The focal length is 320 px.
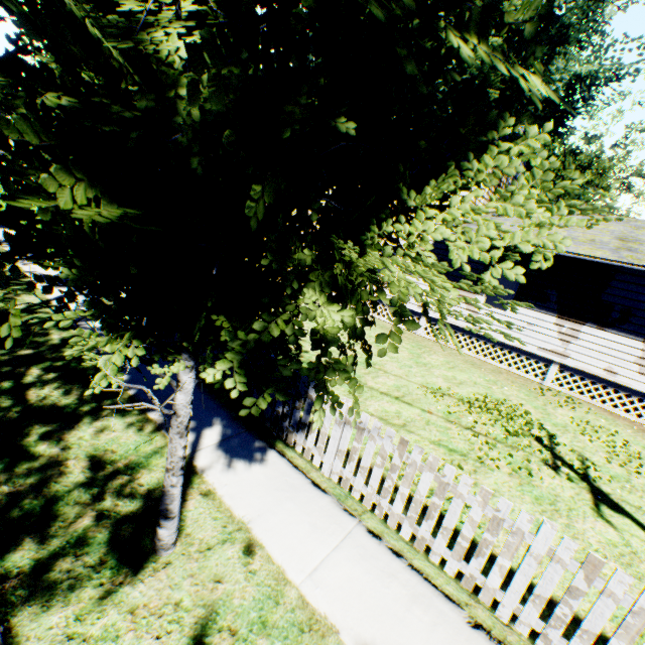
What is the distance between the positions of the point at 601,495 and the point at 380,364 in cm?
553

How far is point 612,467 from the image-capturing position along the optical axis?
7133mm

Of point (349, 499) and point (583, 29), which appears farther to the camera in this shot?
point (583, 29)

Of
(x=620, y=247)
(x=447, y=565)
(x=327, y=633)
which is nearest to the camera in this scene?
(x=327, y=633)

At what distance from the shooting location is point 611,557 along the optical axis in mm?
4625

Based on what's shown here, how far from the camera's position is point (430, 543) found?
3.88m

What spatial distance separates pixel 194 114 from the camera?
1452 mm

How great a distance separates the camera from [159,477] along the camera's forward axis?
405cm

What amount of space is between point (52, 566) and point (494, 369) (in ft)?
42.2

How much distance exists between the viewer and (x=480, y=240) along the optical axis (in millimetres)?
1320

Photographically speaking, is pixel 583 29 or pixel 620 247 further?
pixel 583 29

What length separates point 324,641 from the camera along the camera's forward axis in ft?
9.26

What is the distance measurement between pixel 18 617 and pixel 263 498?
7.46 feet

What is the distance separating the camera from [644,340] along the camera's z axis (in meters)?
9.88

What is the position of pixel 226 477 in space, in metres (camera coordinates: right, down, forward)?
(-1.28, 2.06, 4.30)

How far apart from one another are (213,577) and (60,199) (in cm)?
347

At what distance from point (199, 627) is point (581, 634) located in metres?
3.46

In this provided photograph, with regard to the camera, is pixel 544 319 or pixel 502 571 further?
pixel 544 319

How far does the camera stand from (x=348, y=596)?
10.6ft

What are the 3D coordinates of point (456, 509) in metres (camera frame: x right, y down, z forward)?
(1.50, 2.10, 3.63)

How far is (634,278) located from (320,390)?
12.9 m

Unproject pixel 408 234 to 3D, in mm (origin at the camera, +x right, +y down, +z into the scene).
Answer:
(506, -518, 1896)

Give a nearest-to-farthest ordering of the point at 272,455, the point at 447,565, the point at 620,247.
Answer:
the point at 447,565 → the point at 272,455 → the point at 620,247
